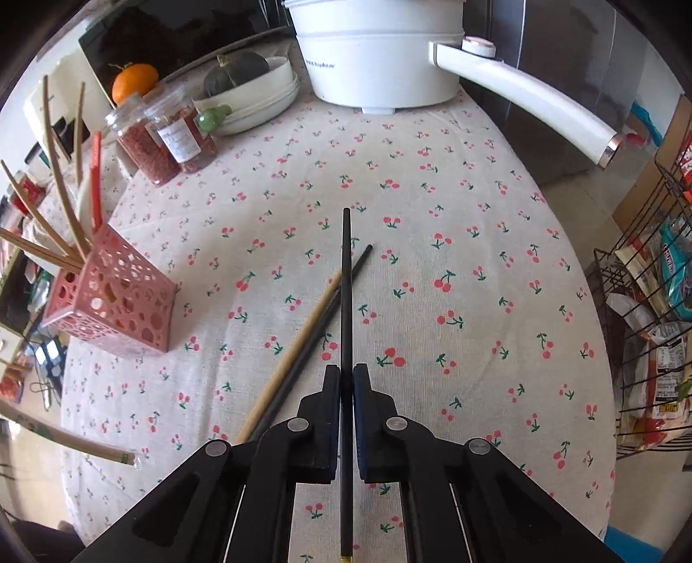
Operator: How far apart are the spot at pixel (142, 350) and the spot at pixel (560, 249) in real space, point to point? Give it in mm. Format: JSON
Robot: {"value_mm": 361}
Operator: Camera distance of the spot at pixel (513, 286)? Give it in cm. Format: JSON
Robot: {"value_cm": 16.7}
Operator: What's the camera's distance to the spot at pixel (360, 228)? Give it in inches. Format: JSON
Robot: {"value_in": 8.1}
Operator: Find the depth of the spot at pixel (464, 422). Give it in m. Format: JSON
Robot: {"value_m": 0.137}
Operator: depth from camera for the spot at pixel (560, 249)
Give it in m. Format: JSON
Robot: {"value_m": 0.172}
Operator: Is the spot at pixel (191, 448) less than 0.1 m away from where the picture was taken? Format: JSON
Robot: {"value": false}
